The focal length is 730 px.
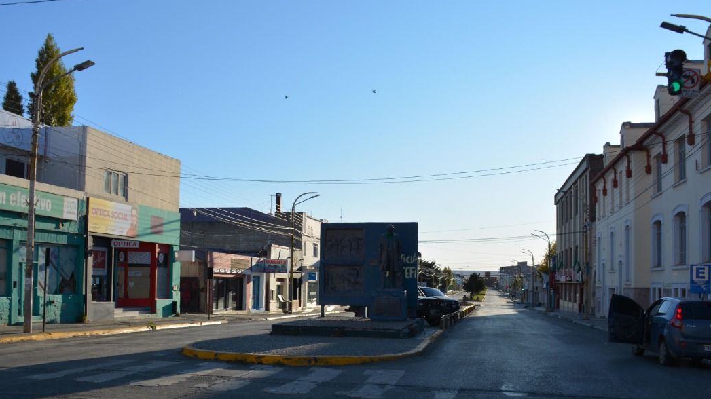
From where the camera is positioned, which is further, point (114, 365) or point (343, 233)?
point (343, 233)

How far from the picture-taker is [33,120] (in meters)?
23.7

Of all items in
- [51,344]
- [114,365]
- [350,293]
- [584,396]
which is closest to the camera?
[584,396]

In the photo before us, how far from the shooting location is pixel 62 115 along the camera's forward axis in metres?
51.7

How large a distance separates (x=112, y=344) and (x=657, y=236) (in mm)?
30541

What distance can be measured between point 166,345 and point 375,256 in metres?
8.65

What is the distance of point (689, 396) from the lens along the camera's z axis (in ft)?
37.8

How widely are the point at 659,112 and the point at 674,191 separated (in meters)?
7.72

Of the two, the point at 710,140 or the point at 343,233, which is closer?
the point at 343,233

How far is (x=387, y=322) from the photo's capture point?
23511 millimetres

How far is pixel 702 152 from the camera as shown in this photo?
31.3 m

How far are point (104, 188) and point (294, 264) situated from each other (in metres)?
32.0

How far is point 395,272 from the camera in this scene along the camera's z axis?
24445 mm

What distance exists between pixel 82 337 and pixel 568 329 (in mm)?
21904

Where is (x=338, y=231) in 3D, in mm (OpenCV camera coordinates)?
(-605, 1126, 25931)

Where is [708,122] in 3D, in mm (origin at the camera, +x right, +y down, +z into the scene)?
(15133, -3301, 31199)

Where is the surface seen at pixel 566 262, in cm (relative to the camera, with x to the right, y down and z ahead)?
(2098, 631, 7226)

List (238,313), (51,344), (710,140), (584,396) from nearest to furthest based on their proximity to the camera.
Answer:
1. (584,396)
2. (51,344)
3. (710,140)
4. (238,313)

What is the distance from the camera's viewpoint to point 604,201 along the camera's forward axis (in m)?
54.3

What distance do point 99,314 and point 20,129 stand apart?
8.88 metres

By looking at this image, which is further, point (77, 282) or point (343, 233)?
point (77, 282)

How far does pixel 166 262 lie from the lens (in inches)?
1593

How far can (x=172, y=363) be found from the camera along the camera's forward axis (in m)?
14.5
